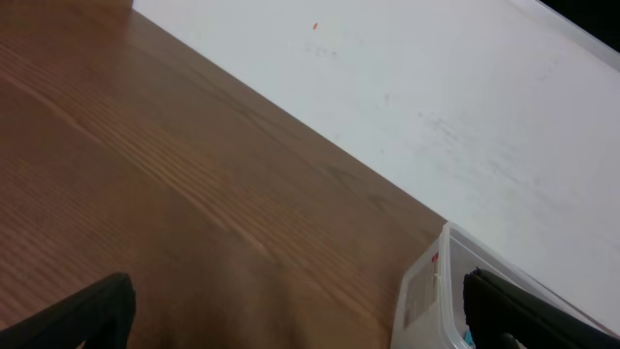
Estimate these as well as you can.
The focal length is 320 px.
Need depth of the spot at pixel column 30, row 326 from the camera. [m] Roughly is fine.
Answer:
approx. 0.06 metres
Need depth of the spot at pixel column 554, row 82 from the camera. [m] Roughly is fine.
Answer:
approx. 0.49 metres
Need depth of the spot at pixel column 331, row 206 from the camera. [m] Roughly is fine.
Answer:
approx. 0.46 metres
